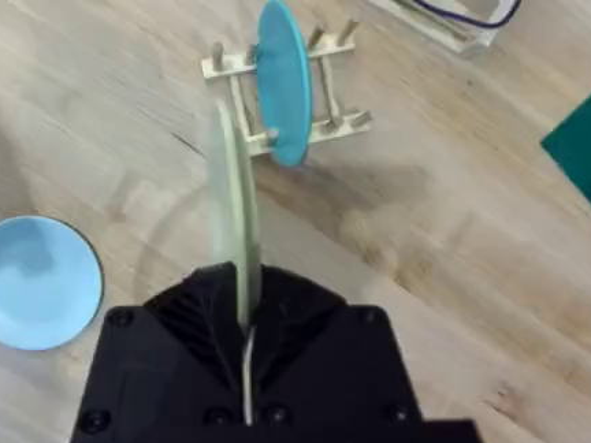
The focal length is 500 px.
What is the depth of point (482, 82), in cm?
42.9
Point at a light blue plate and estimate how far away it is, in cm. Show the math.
Location: (33, 285)
Opposite edges: (32, 216), (32, 349)
Size in pixels = 349 − 216 = 133 px
True size ≈ 11.3 cm
Distance from the camera = focal length × true size / size in pixels = 500 × 11.3 / 133 = 42.5 cm
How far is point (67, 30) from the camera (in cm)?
41.1
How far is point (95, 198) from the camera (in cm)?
42.5
